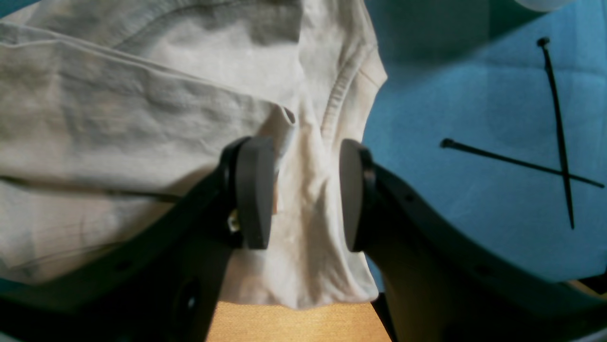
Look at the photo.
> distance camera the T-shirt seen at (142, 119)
13.4 centimetres
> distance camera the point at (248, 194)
8.6 centimetres
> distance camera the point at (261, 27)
14.0 centimetres
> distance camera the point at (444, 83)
17.5 centimetres
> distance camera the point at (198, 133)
13.9 centimetres
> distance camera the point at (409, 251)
7.0 centimetres
